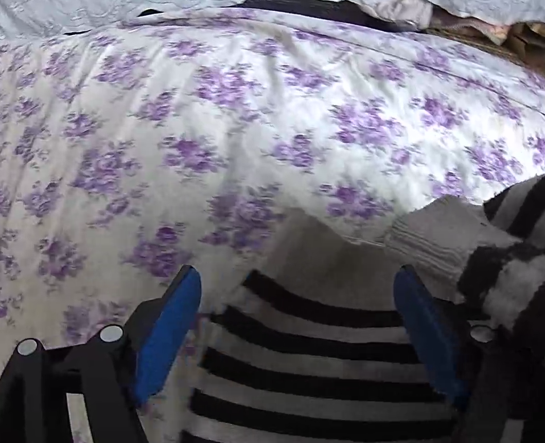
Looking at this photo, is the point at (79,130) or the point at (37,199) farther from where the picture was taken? the point at (79,130)
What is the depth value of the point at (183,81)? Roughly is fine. about 13 inches
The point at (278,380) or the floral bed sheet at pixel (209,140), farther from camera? the floral bed sheet at pixel (209,140)
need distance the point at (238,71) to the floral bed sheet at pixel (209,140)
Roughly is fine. about 4 inches
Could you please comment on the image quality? Slightly soft and blurry, with dim lighting.
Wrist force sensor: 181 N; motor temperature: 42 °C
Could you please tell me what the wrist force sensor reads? The wrist force sensor reads 181 N.
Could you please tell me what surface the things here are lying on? They are lying on a white cloth with a purple floral pattern, which looks like a bed sheet.
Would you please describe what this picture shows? A gripper with two blue-padded fingers is positioned over a grey and black striped knitted garment on a purple-flowered white cloth, with more fabric along the top edge.
